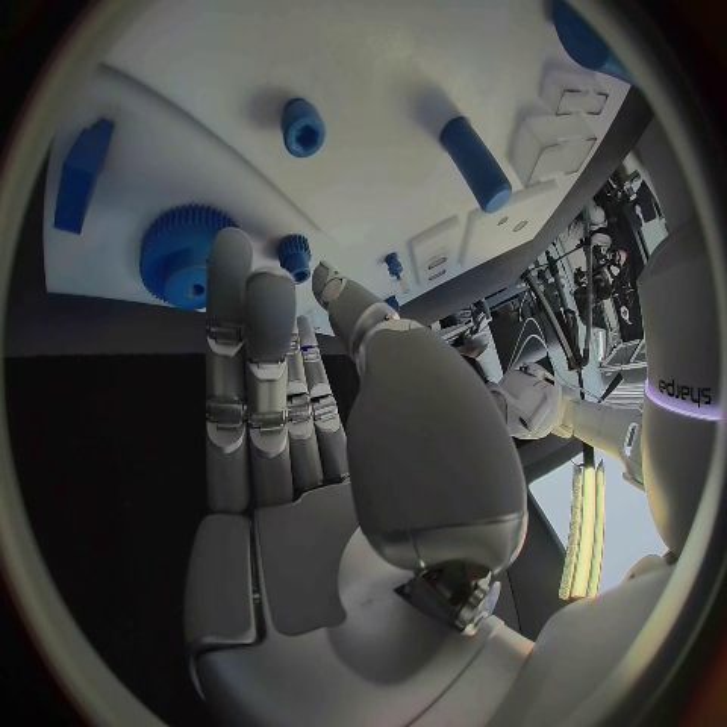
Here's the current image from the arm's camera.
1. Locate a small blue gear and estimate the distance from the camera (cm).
(291, 255), 12 cm
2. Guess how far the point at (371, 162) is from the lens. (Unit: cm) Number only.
8
